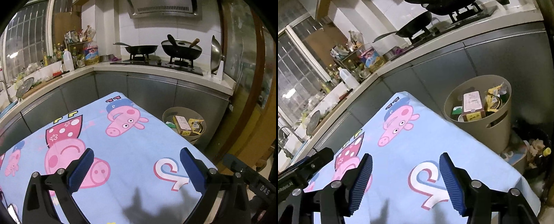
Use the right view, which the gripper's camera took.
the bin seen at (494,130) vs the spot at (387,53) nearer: The bin seen at (494,130)
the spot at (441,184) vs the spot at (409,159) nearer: The spot at (441,184)
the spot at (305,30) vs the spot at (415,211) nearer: The spot at (415,211)
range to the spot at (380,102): 112.1 centimeters
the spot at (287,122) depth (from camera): 111.1 centimeters
